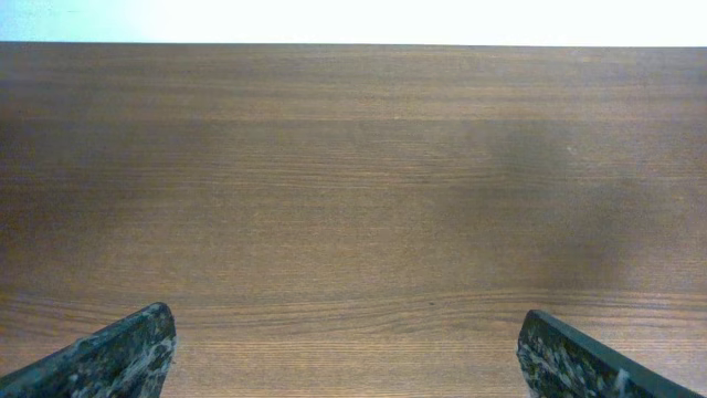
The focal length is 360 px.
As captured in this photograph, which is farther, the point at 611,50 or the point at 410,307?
the point at 611,50

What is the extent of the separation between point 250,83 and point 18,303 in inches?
14.68

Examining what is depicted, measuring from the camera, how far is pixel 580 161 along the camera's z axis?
0.473 metres

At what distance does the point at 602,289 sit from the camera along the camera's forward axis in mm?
400

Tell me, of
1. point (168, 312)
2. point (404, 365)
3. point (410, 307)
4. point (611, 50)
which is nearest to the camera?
point (168, 312)

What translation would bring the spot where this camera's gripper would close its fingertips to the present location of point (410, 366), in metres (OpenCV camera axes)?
(0.058, 0.135, 0.265)

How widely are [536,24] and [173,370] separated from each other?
65.0cm

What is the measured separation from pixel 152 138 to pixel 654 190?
657 millimetres

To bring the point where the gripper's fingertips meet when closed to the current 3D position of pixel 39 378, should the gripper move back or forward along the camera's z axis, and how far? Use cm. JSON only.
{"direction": "back", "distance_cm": 3.8}

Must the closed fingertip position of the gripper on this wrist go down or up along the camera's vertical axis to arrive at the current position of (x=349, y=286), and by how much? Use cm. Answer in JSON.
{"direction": "down", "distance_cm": 6.2}

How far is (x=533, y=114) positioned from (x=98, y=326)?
0.592m

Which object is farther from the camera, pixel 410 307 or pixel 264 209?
pixel 264 209

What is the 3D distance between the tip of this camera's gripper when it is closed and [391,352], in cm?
29.9

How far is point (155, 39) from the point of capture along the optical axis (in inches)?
21.42

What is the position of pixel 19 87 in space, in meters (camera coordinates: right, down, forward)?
(-0.475, -0.158, 0.504)

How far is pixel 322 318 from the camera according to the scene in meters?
0.378

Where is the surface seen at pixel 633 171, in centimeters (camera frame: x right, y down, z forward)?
(36.9, -3.7, 46.9)

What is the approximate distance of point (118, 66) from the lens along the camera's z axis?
1.724 ft

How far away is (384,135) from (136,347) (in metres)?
0.433

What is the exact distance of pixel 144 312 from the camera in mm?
85

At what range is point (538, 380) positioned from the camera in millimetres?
88

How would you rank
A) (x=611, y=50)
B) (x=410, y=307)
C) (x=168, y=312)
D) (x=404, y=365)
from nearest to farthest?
(x=168, y=312) < (x=404, y=365) < (x=410, y=307) < (x=611, y=50)

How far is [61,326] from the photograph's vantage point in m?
0.367

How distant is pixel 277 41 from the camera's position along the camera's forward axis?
21.78 inches

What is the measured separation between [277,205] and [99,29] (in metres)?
0.396

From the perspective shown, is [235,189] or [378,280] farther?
[235,189]

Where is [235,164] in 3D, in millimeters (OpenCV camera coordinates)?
(-151, -45, 458)
